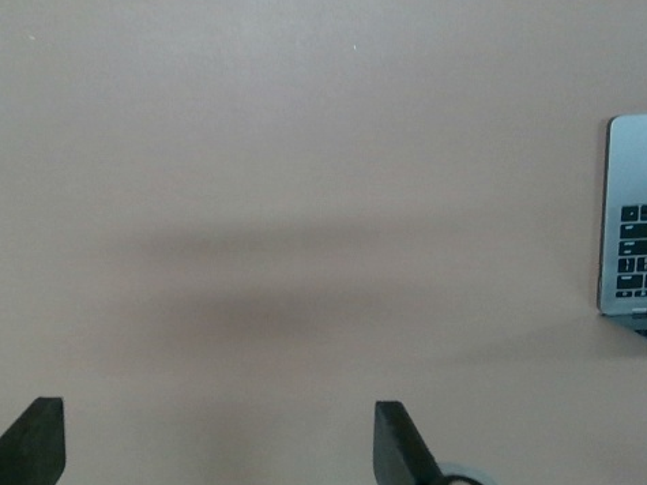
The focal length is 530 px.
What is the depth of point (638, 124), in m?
0.52
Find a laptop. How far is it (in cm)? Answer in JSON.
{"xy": [642, 267], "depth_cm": 54.9}
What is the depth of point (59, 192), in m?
0.57
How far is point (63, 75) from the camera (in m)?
0.54
